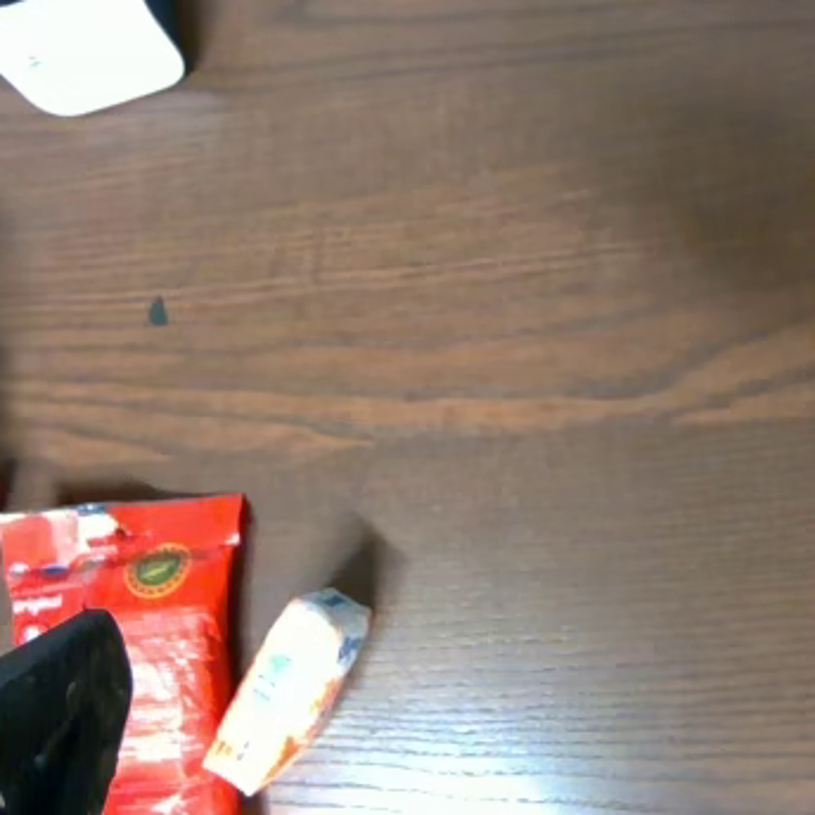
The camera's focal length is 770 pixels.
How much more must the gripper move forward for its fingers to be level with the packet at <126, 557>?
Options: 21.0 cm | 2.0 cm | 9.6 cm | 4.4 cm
21.0 cm

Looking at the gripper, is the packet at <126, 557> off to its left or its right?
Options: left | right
left

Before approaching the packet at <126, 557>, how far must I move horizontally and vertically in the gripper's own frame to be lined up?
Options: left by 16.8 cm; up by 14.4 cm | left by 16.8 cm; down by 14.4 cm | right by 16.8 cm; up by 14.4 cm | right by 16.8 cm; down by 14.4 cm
left by 16.8 cm; down by 14.4 cm

